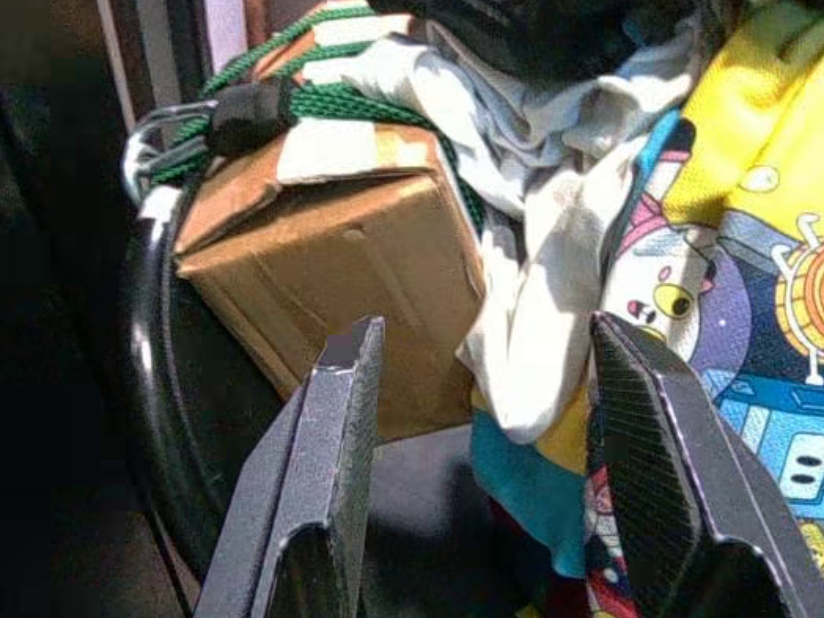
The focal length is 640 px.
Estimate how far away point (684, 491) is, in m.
0.070
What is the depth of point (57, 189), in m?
0.276
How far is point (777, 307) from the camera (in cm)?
18.3
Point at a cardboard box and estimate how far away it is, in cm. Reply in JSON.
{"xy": [334, 227], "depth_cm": 23.1}
